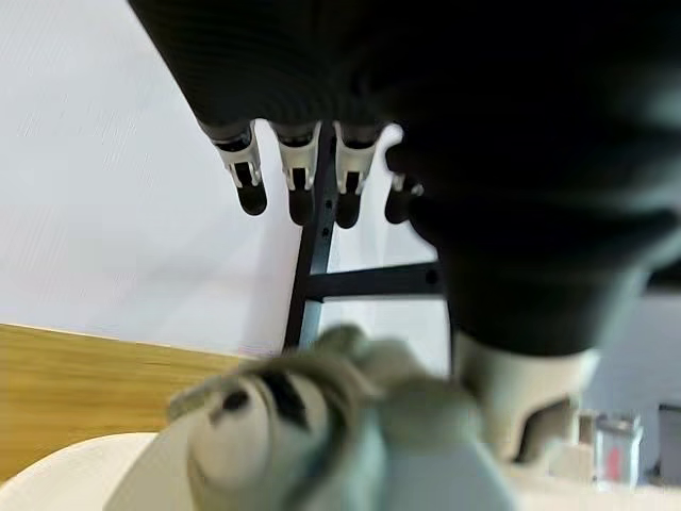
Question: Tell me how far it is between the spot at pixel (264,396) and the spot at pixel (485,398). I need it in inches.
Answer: Roughly 1.9 inches

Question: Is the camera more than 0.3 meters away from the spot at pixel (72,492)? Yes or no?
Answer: No

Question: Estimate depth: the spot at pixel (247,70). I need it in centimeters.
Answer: Roughly 5.8 centimeters

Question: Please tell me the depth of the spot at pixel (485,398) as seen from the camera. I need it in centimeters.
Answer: Roughly 6.2 centimeters

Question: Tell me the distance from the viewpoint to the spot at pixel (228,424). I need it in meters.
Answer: Roughly 0.074 meters

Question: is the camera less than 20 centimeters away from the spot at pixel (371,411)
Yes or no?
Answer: Yes

